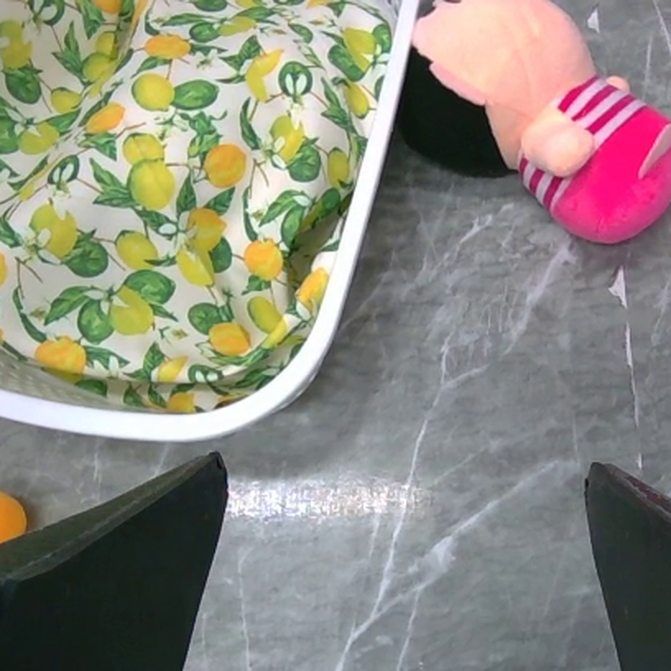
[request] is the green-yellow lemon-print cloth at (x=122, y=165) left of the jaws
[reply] yes
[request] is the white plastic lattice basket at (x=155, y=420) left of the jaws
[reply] yes
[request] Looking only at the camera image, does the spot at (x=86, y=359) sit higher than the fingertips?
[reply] yes
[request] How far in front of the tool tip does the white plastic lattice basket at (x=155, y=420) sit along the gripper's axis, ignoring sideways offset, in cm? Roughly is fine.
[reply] 9 centimeters
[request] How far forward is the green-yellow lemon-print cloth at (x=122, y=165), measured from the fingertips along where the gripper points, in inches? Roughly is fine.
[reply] 8 inches
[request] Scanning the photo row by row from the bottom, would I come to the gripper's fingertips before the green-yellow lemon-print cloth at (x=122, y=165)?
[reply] yes
